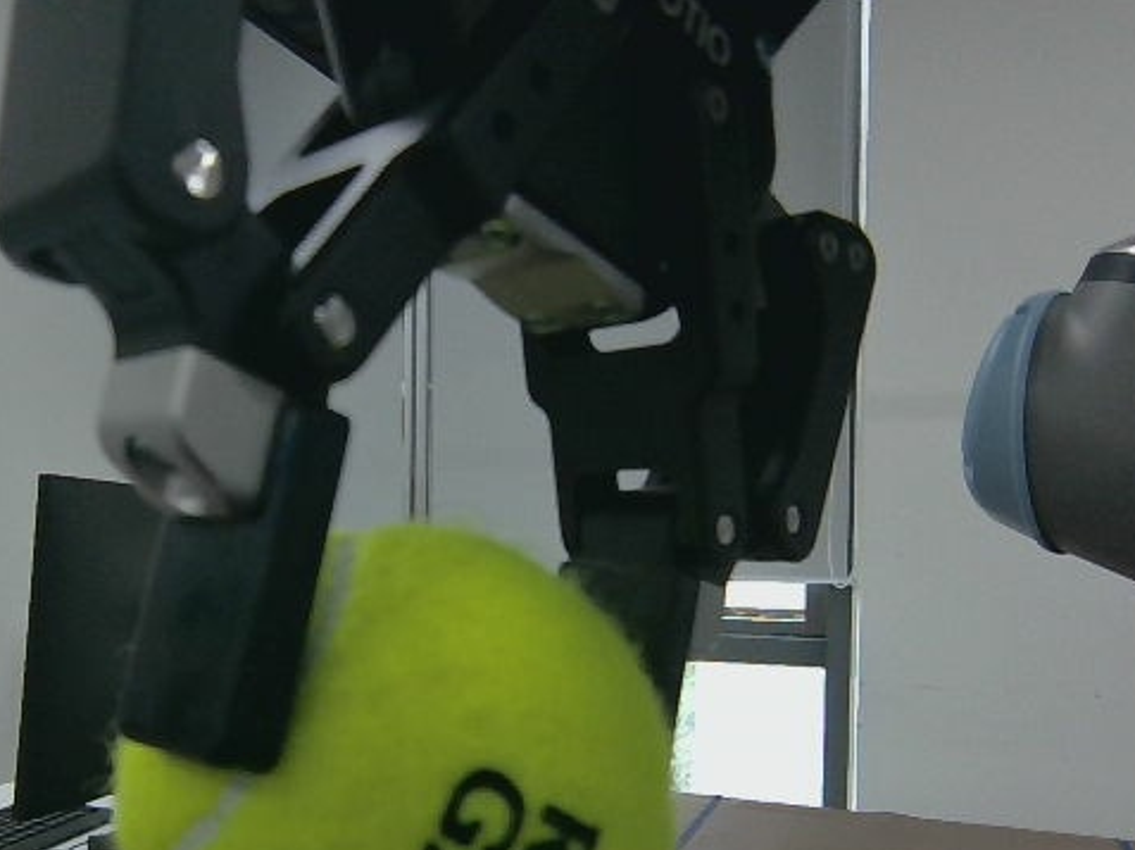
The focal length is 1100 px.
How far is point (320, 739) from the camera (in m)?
0.111
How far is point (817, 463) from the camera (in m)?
0.185
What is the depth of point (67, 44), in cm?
10.2
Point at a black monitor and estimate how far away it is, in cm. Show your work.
Position in the image: (93, 527)
Opposite edges: (75, 805), (101, 482)
Span in pixels = sqrt((101 - 75)^2 + (805 - 482)^2) = 324 px
Physical span: about 31.2 cm
Distance = focal length * physical span / span in pixels = 1100 * 31.2 / 324 = 105.9 cm
